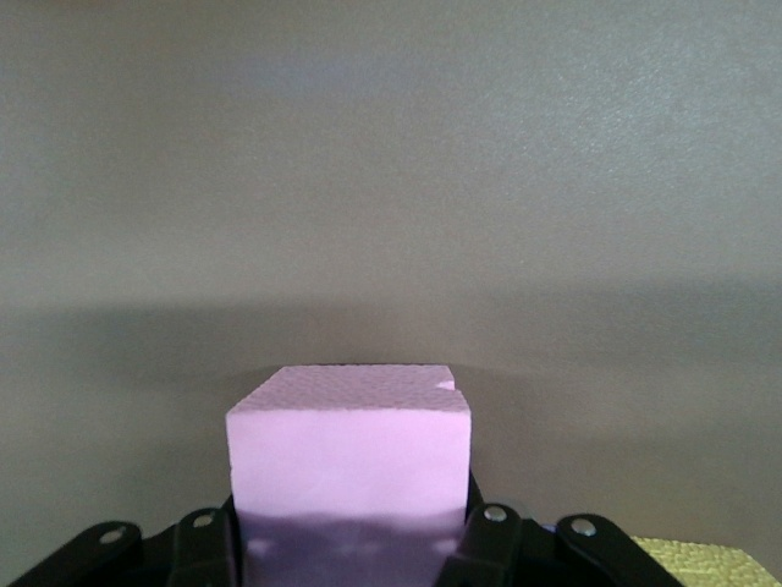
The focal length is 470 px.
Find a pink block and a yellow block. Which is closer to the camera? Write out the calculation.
Pink block: pixel (351, 453), depth ≈ 11.0 cm
Yellow block: pixel (699, 565), depth ≈ 17.5 cm
Compare the depths: 11.0 < 17.5
Answer: pink block
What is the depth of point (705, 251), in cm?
16.8
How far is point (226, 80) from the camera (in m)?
0.168
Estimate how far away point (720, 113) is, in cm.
16.1
